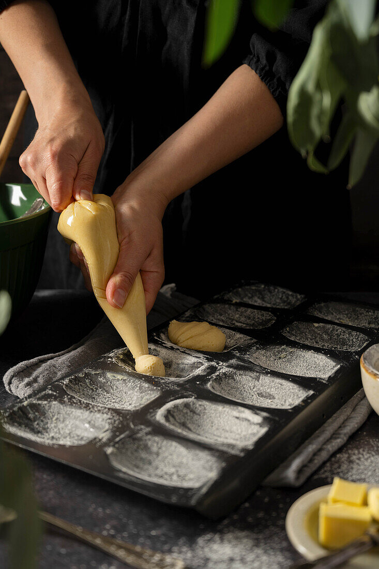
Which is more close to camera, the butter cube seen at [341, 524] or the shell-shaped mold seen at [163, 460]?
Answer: the butter cube
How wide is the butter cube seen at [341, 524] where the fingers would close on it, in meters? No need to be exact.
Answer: 0.03 meters
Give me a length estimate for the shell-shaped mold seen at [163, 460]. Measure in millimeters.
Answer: 74 millimeters
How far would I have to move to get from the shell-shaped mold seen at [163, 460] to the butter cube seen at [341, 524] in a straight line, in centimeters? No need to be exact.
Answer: 13 centimeters
